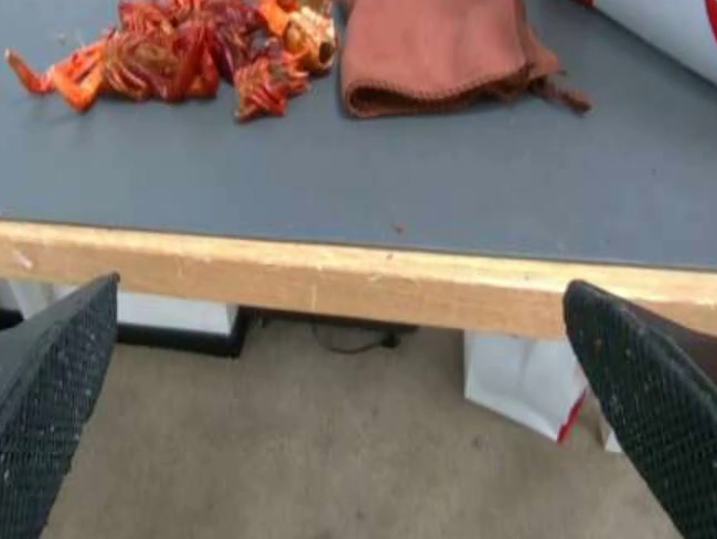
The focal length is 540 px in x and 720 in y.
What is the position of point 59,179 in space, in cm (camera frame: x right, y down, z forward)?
(-17.1, -3.8, 28.8)

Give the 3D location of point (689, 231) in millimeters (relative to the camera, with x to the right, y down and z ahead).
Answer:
(141, -12, 252)

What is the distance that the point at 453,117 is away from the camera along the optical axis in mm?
327

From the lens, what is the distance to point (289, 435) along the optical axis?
1.16m

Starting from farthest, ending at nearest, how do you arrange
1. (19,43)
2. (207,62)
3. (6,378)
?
(19,43) > (207,62) > (6,378)

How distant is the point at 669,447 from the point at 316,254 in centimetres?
16.4

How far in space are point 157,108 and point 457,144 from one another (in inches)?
7.60

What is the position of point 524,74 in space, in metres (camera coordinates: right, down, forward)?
(0.095, -0.086, 0.331)

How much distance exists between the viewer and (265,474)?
1.10m

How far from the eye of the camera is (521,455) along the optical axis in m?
1.13

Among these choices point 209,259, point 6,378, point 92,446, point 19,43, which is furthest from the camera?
point 92,446

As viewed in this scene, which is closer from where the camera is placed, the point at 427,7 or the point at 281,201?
the point at 281,201

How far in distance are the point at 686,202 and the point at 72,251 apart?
29.1 centimetres

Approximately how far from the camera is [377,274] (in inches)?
9.19

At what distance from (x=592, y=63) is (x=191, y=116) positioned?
0.865 feet

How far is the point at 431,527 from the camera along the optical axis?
40.77 inches

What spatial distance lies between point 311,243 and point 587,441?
1055 millimetres

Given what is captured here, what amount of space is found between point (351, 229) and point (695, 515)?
177 mm

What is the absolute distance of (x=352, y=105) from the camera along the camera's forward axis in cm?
32.7

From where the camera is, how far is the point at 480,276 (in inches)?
9.09

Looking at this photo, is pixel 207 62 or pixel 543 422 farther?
pixel 543 422

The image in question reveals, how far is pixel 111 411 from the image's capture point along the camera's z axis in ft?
3.93

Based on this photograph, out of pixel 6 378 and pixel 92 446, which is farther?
pixel 92 446
